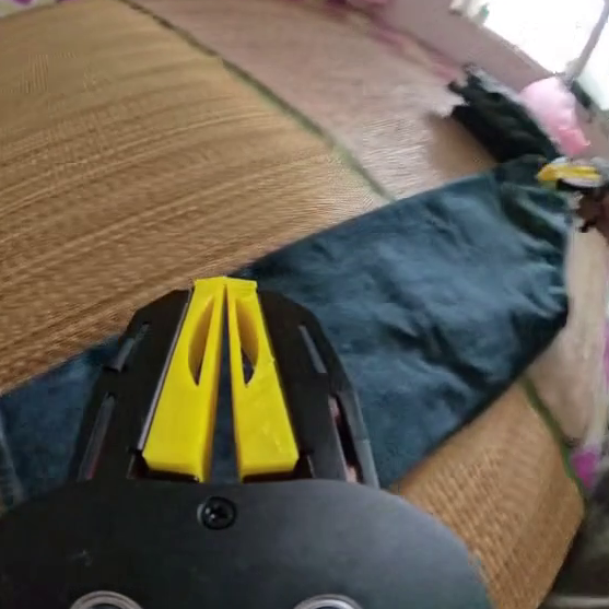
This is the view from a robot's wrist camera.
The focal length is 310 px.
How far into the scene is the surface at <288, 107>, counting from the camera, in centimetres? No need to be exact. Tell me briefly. Roughly 55 cm from the viewpoint.
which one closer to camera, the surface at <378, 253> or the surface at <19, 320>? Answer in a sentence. The surface at <19, 320> is in front.
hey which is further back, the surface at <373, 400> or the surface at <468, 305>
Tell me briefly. Looks like the surface at <468, 305>.
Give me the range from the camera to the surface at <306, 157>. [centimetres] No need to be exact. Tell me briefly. 47 cm, roughly.
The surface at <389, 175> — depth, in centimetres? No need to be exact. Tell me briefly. Depth: 53 cm.
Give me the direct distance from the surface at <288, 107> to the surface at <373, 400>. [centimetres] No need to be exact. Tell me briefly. About 55 cm apart.
